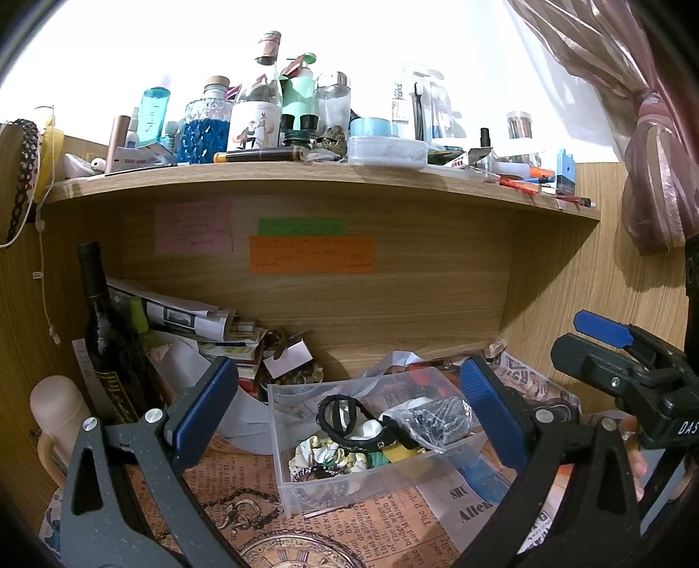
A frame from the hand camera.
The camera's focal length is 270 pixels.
Question: If you measured from the camera, would the spot at pixel (323, 455) or pixel (468, 318) be closer?
Answer: The spot at pixel (323, 455).

Question: Say the depth of pixel (483, 303). No need to be exact. Spell it out.
Answer: Fifty-two centimetres.

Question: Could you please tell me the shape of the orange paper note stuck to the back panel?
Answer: A rectangle

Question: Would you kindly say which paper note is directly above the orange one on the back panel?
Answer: The green note

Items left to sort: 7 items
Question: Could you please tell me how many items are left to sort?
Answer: There are 7 items left to sort.

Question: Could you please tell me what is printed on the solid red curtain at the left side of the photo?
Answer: Actually, the curtain is at the right side, and it is a pinkish-mauve striped one rather than solid red.

